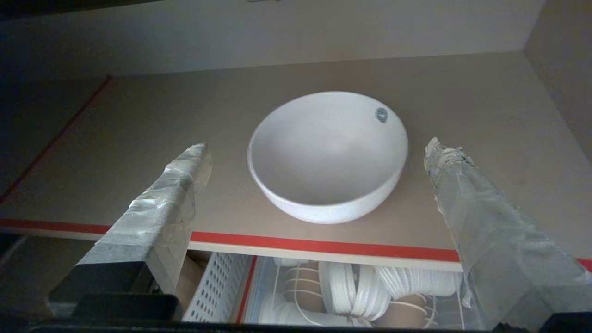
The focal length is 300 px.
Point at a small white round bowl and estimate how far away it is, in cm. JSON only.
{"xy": [328, 155], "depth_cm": 27.7}
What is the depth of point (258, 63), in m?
0.422
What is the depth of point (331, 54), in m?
0.398
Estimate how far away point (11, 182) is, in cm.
35.0
